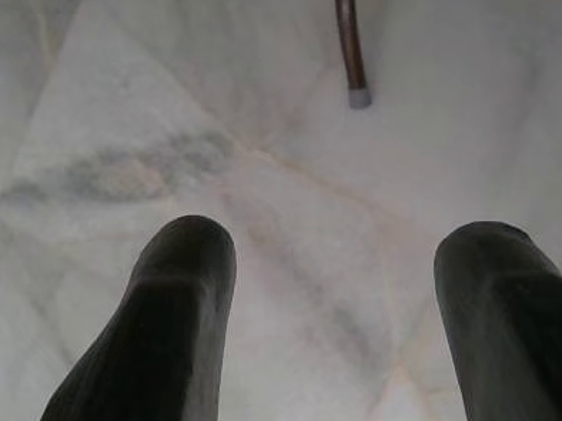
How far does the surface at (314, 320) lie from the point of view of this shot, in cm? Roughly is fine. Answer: The camera is 65 centimetres from the surface at (314, 320).
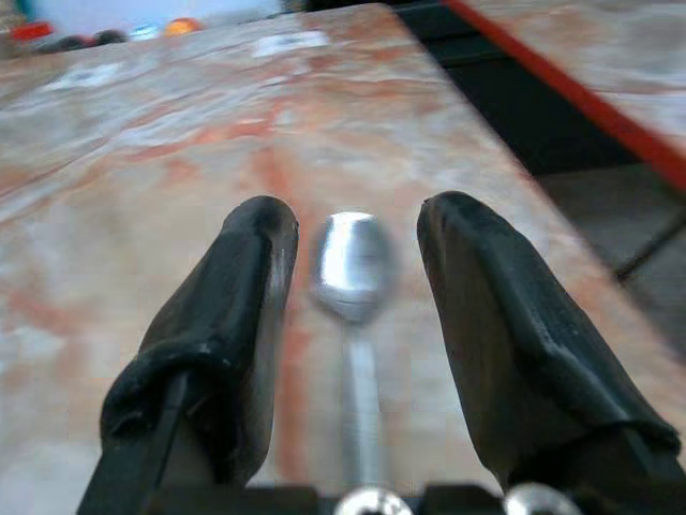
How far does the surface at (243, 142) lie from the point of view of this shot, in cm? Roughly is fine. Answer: The camera is 35 centimetres from the surface at (243, 142).
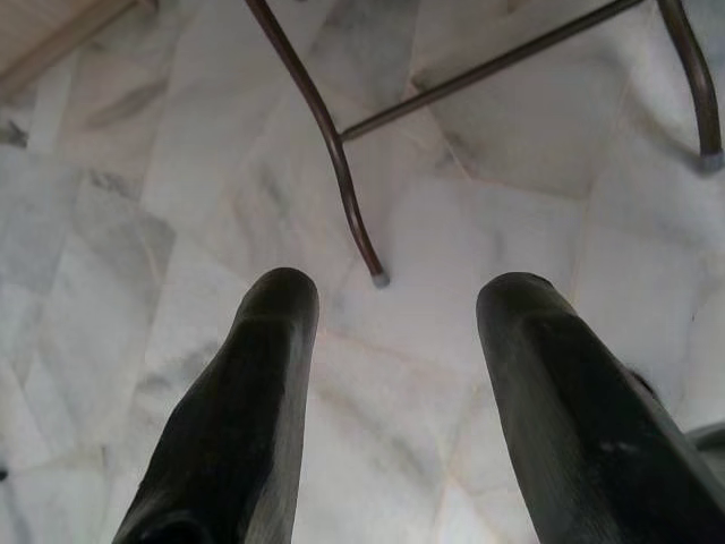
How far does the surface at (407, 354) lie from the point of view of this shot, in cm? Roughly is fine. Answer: The camera is 68 centimetres from the surface at (407, 354).
